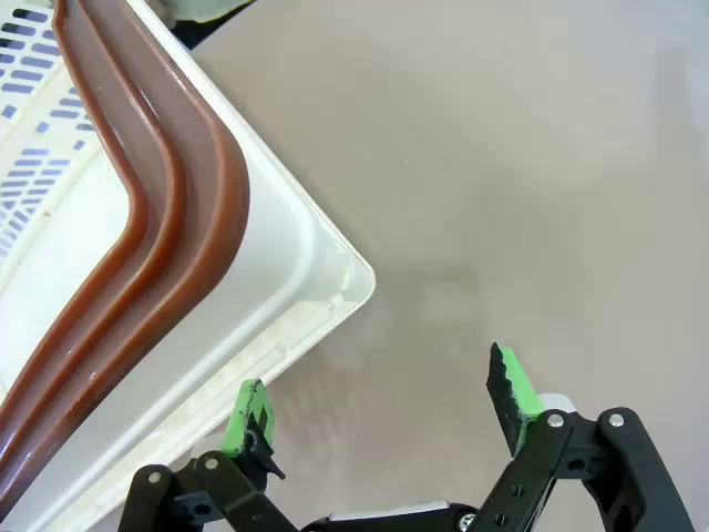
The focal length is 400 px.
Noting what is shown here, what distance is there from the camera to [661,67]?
0.761ft

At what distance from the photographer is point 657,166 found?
22.9 centimetres

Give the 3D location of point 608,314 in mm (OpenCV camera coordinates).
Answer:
(161, 20, 227)

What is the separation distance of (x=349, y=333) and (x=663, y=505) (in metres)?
0.20

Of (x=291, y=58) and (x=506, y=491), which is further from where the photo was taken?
(x=291, y=58)

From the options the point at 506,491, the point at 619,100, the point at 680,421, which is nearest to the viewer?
the point at 506,491

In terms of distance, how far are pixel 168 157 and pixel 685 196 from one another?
1.051 ft

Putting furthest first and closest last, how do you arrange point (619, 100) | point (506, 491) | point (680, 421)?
point (619, 100)
point (680, 421)
point (506, 491)

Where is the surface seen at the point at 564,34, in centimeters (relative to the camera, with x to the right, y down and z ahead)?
(16.0, -19.7, 24.6)

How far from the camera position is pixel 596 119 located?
0.24 metres

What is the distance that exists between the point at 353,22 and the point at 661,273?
294 mm

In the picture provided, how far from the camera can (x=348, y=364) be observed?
247mm

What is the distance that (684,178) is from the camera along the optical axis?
225mm

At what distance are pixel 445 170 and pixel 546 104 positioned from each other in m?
0.09

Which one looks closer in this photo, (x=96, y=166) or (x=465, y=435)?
(x=465, y=435)

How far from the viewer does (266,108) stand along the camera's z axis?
270 millimetres

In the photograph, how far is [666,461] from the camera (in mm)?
211

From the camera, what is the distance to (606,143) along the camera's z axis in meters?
0.23

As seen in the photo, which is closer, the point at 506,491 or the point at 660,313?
the point at 506,491

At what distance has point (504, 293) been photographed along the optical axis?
23.8 centimetres

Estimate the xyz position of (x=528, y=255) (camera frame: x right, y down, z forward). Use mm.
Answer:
(105, -18, 238)

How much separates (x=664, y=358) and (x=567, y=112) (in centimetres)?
18.6

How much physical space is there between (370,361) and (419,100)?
0.18m
